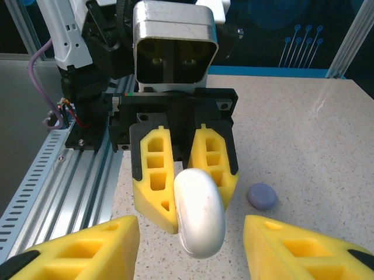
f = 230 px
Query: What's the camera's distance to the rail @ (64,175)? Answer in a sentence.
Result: The rail @ (64,175) has a depth from the camera of 42.7 cm.
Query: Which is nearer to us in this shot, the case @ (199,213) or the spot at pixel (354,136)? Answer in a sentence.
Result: Of the case @ (199,213) and the spot at pixel (354,136), the one in front from the camera's view is the case @ (199,213).
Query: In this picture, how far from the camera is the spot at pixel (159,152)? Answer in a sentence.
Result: Looking through the camera, the spot at pixel (159,152) is about 14.3 cm away.
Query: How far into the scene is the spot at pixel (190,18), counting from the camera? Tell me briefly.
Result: The spot at pixel (190,18) sits 11.1 cm from the camera.
